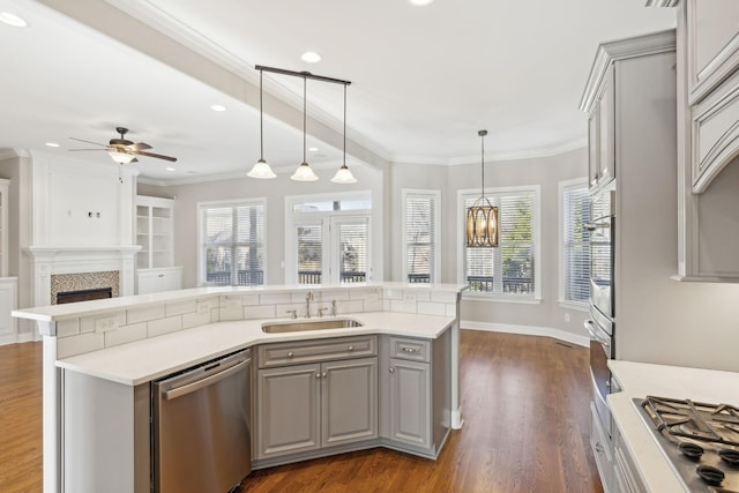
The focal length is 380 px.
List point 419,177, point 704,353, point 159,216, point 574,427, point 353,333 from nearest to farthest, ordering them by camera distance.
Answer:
point 704,353
point 353,333
point 574,427
point 419,177
point 159,216

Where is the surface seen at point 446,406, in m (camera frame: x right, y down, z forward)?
(0.60, 1.26, 2.95)

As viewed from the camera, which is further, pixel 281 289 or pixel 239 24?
pixel 281 289

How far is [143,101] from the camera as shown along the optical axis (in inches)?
144

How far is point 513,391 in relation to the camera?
381 cm

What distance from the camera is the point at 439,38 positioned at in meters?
2.76

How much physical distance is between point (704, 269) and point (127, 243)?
26.2ft

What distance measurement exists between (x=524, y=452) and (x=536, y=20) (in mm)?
3027

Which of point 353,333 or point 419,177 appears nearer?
point 353,333

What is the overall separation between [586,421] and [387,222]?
12.9ft

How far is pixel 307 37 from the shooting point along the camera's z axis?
108 inches

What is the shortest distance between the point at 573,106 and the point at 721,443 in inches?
155

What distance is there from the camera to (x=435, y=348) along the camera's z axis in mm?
2600

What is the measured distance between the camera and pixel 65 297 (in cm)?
613

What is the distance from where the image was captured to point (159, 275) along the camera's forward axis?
7.69 meters

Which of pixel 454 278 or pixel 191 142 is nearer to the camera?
pixel 191 142

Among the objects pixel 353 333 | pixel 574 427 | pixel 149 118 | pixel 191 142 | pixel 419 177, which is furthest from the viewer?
pixel 419 177

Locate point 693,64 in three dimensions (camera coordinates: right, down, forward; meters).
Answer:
(1.19, -0.67, 1.39)

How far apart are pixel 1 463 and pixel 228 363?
1911 mm

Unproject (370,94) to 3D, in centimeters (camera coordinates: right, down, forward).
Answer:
(1, -154, 380)

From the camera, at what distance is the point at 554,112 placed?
4352 millimetres

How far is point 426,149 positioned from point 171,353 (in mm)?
4866

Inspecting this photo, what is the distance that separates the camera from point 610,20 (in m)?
2.57
